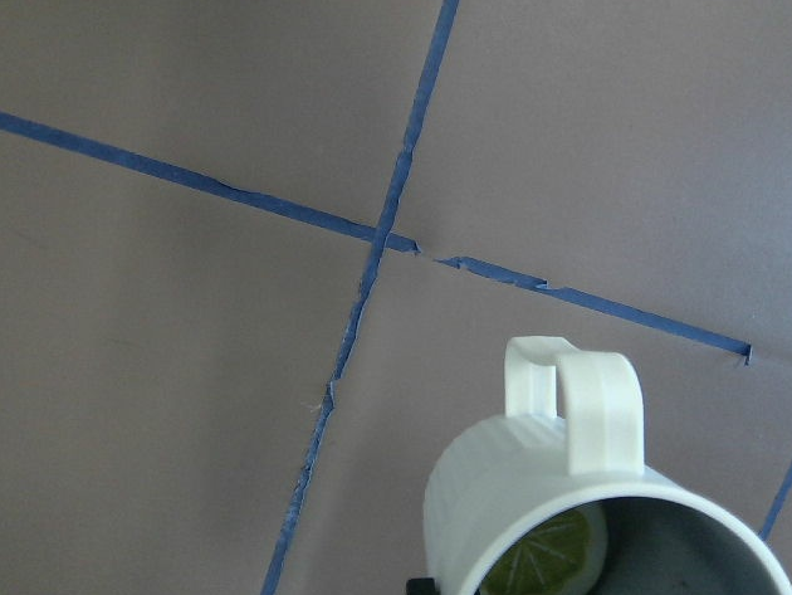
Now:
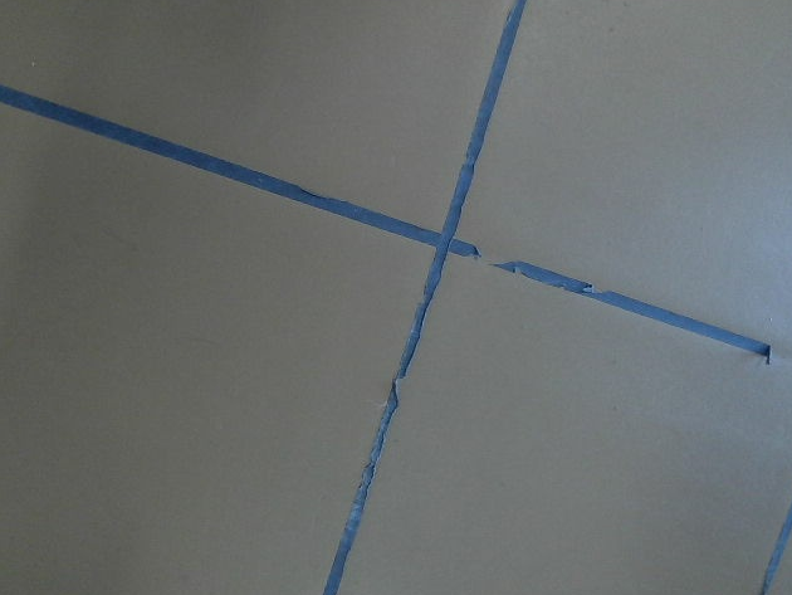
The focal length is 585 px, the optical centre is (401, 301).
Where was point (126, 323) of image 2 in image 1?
[41, 325]
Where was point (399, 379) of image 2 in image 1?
[334, 380]
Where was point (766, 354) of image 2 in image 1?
[746, 354]
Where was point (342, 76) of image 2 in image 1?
[260, 56]
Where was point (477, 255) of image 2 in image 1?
[416, 251]
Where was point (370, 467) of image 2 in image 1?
[305, 469]
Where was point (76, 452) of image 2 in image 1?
[0, 452]
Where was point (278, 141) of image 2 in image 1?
[192, 131]
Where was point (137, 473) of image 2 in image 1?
[64, 474]
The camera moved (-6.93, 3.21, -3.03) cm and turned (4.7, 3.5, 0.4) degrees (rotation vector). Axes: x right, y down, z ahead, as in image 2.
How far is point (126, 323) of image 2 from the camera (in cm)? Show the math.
Same point in image 1: (41, 325)
Lens distortion: small
Corrected for the turn = (41, 325) rotated by (-4.7, -3.5, -0.4) degrees = (-13, 378)
Disparity in x = -13 - 126 = -139 px
Pixels from centre = -13 - 401 = -414 px
Depth = (focal length * move right - pixels from centre * move ahead) / disparity = (585 * (-6.93) - (-414) * (-3.03)) / (-139) = (-4054.05 - 1254.42) / (-139) = -5308.47 / (-139) = 38.2 cm
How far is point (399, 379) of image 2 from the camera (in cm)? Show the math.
Same point in image 1: (334, 380)
Lens distortion: small
Corrected for the turn = (334, 380) rotated by (-4.7, -3.5, -0.4) degrees = (297, 431)
Disparity in x = 297 - 399 = -102 px
Pixels from centre = 297 - 401 = -104 px
Depth = (focal length * move right - pixels from centre * move ahead) / disparity = (585 * (-6.93) - (-104) * (-3.03)) / (-102) = (-4054.05 - 315.12) / (-102) = -4369.17 / (-102) = 42.8 cm
